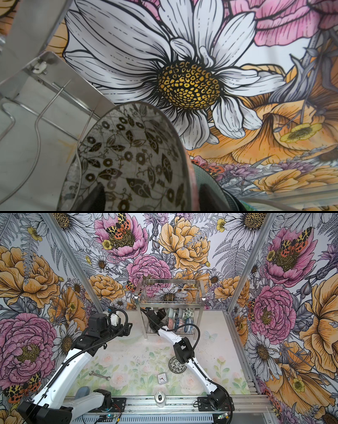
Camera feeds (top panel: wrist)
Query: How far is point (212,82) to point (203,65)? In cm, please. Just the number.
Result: 3.2
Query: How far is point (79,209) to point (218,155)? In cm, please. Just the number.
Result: 34.5
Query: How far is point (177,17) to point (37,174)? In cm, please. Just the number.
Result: 20.7
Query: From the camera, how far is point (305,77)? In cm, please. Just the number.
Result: 22.9
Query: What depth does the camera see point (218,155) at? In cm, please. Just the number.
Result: 36.3
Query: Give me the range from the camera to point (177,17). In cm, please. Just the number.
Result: 16.5
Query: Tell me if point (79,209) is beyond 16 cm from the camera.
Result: no
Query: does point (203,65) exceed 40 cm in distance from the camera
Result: no
